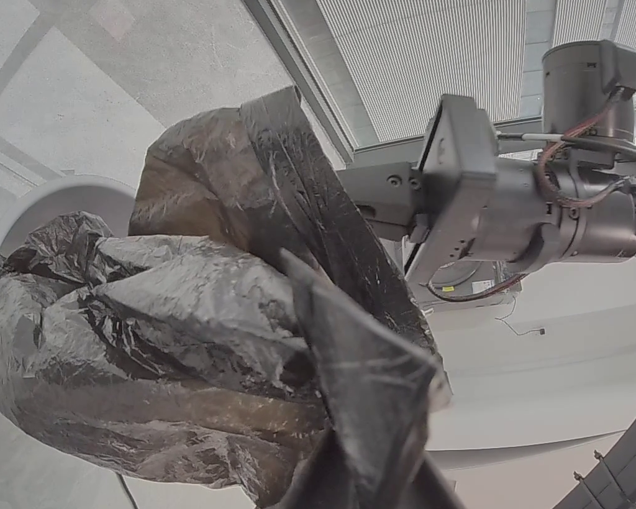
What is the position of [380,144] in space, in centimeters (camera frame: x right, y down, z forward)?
(34.5, -62.4, 174.2)

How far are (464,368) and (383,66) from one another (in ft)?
5.963

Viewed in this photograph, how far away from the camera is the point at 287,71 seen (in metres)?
1.213

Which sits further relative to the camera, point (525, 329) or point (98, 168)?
point (525, 329)

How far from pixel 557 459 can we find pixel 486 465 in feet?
0.923

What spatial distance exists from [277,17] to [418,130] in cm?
93.5

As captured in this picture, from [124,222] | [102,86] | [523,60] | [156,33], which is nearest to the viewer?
[124,222]

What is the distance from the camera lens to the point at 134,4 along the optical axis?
53.8 cm

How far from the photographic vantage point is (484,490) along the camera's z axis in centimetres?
103.7

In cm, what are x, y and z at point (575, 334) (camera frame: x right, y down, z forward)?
(155.6, 51.8, 157.2)

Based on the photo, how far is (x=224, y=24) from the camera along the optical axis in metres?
0.839

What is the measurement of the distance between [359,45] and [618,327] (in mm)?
2145

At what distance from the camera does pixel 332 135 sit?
156.3cm

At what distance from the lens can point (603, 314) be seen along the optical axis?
147.8cm

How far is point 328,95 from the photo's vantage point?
141.4 cm

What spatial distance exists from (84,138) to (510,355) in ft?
7.275

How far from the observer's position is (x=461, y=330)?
1851mm

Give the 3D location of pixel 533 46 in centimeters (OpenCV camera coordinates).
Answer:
(88.9, -88.7, 101.5)

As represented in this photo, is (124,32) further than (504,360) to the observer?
No

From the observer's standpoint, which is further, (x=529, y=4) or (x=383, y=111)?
(x=383, y=111)

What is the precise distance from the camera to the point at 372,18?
1037mm

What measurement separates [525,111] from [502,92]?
0.209 metres

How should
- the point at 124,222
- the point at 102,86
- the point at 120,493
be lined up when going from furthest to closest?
the point at 102,86 → the point at 120,493 → the point at 124,222
